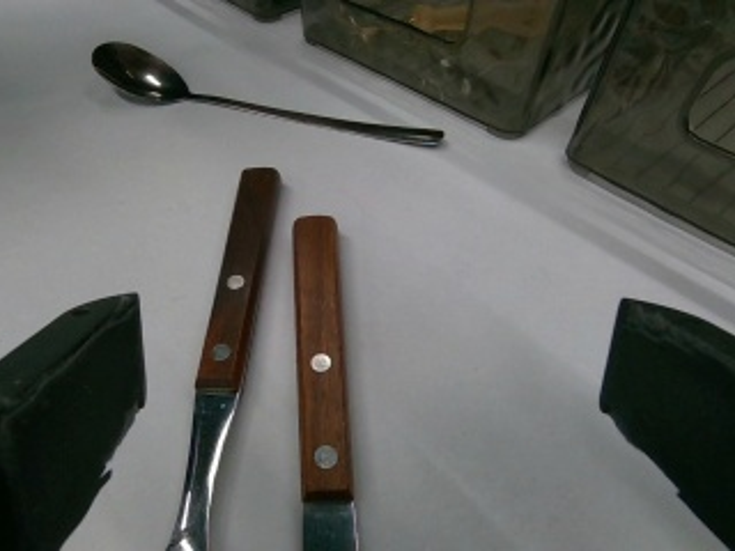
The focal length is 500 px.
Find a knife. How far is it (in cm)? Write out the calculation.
Location: (221, 370)
Endpoints: (203, 355), (246, 364)
Size in pixels = √((246 - 203)² + (364 - 355)²) = 44 px
Actual size ≈ 1.3 cm
Depth = focal length × actual size / size in pixels = 500 × 1.3 / 44 = 14.8 cm
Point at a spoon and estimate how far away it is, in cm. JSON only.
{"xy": [129, 67], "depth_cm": 25.3}
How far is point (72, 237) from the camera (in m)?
0.195
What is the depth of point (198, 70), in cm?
27.8
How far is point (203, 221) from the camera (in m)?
0.197
